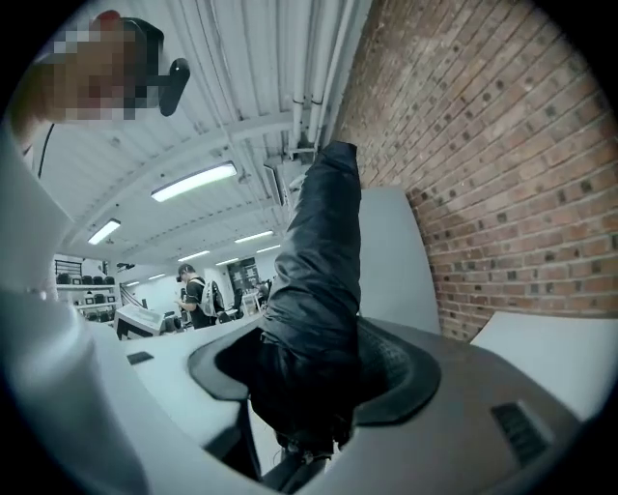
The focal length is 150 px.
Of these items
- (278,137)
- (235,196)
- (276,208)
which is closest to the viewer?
(278,137)

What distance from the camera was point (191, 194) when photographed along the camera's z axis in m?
2.031

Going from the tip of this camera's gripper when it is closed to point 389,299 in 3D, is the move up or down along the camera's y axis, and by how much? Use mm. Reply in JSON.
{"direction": "down", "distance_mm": 194}

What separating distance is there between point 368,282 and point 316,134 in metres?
1.519

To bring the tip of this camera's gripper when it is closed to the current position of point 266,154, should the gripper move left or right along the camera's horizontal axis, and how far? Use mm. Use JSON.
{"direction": "left", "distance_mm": 655}

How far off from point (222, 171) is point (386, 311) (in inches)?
77.33

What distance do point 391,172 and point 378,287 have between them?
0.755 meters

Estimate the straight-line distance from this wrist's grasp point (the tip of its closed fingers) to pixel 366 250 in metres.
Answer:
0.585

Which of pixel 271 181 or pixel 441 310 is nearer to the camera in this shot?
pixel 441 310

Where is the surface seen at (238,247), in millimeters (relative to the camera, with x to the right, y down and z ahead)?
(-2090, 39, 3928)

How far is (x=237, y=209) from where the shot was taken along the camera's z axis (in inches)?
116.78

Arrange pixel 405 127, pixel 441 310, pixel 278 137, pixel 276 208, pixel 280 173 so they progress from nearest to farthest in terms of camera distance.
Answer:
pixel 405 127 < pixel 441 310 < pixel 278 137 < pixel 280 173 < pixel 276 208

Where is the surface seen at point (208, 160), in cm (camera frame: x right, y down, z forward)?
(-138.9, -116.2, 154.0)

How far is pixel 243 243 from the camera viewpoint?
12.554 feet

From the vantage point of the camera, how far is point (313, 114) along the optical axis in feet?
3.480

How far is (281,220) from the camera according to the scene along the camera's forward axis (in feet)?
12.288

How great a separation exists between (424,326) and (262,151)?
249.0cm

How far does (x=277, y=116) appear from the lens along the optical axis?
126.1 centimetres

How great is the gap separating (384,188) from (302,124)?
51.21 inches

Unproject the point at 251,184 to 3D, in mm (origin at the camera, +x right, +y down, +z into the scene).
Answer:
(-1089, -1131, 2409)

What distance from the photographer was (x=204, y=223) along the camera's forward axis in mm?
2838

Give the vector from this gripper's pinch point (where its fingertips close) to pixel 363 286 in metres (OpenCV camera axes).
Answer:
(0.234, 0.122, 0.500)

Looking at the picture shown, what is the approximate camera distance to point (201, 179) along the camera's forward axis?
1372mm

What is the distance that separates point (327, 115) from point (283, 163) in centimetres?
81.8

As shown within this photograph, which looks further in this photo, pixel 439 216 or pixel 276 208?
pixel 276 208

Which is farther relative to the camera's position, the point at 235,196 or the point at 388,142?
the point at 235,196

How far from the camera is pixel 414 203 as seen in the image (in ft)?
2.450
